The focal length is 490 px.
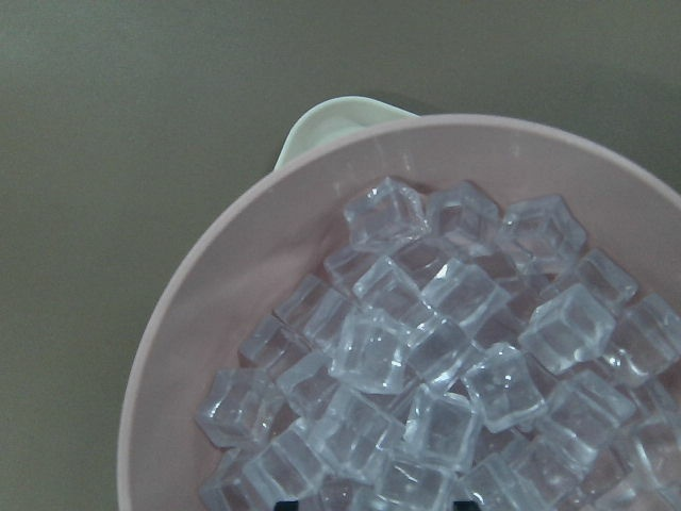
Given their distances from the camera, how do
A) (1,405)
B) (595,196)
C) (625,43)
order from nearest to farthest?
(595,196)
(1,405)
(625,43)

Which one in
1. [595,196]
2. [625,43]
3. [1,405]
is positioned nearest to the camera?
[595,196]

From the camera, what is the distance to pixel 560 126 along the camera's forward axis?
257 mm

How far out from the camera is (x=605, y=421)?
0.179 meters

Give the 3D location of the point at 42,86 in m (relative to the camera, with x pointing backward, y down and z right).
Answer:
(-0.257, -0.090, -0.156)

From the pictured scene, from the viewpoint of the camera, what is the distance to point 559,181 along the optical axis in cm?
17.1

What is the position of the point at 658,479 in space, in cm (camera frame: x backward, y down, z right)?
(-17.4, 7.8, 11.2)

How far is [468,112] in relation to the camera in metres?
0.258

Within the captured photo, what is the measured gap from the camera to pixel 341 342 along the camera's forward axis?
0.181 metres

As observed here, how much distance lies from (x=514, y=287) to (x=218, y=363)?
116 millimetres

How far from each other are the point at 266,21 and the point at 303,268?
142mm

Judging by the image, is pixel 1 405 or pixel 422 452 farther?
pixel 1 405

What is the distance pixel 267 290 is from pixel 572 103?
187mm

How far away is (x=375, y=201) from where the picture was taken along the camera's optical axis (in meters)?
0.187

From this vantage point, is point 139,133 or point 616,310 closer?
point 616,310

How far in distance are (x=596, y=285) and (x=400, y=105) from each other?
13.3 centimetres

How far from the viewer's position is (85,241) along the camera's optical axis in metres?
0.248

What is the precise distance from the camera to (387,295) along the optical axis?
18.4 centimetres

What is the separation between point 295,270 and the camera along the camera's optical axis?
0.206 m

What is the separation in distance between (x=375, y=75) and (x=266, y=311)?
0.139 meters

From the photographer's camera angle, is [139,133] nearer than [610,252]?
No

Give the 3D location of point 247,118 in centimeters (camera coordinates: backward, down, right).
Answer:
(-25.6, -7.2, -4.8)
